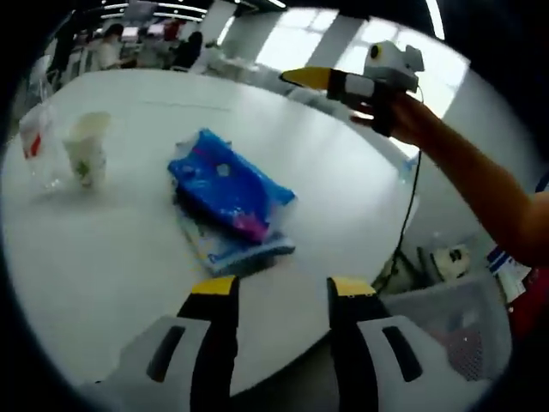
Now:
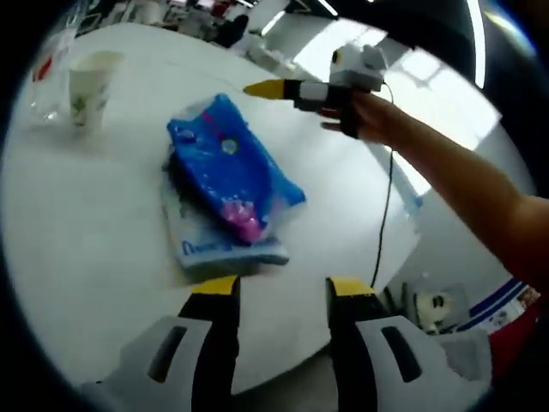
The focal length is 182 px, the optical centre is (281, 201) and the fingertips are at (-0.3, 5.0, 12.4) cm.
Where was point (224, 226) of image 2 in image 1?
[236, 233]
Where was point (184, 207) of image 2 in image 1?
[201, 229]
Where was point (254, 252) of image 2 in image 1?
[265, 248]
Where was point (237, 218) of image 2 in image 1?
[245, 225]
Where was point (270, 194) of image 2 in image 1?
[266, 200]
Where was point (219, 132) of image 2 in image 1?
[211, 161]
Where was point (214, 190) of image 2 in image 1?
[221, 209]
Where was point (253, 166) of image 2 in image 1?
[246, 181]
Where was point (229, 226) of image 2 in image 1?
[240, 232]
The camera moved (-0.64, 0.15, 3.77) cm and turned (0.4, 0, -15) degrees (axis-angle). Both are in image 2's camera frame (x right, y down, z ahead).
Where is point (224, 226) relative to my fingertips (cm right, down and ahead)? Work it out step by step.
In image 1: (236, 233)
Lens distortion: small
With the camera's turn undone = (236, 233) rotated by (-0.4, 0, 15) degrees = (229, 222)
Shift in x = 229 - 224 = 5 px, too small to triangulate
Estimated depth: about 14.5 cm
Right of the camera: about -4.8 cm
Down from the camera: about 2.0 cm
From the fingertips = (right, down, depth) - fingertips = (-4.8, 2.0, 14.5) - (-0.3, 5.0, 12.4) = (-4.5, -3.0, 2.1) cm
Between the fingers? no
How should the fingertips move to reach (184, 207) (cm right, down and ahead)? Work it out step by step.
In image 1: (201, 229)
Lens distortion: too large to triangulate
Estimated depth: about 13.9 cm
Right of the camera: about -8.3 cm
Down from the camera: about 0.5 cm
From the fingertips = (right, down, depth) - fingertips = (-8.3, 0.5, 13.9) - (-0.3, 5.0, 12.4) = (-8.0, -4.5, 1.5) cm
Between the fingers? no
